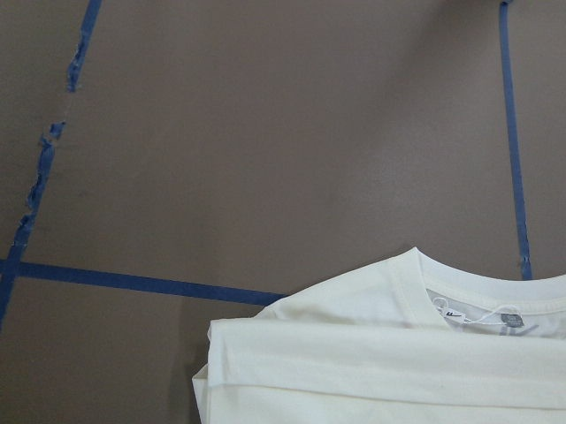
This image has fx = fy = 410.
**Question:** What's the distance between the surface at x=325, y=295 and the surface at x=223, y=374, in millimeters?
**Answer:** 92 mm

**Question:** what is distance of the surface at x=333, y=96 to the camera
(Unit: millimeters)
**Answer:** 370 mm

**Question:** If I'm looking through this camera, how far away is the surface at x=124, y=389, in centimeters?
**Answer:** 27 cm

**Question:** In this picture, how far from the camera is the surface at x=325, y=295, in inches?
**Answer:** 12 in

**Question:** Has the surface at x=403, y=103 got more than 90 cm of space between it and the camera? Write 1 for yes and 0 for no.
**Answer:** 0

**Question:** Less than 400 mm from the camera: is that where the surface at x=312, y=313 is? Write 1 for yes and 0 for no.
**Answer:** 1

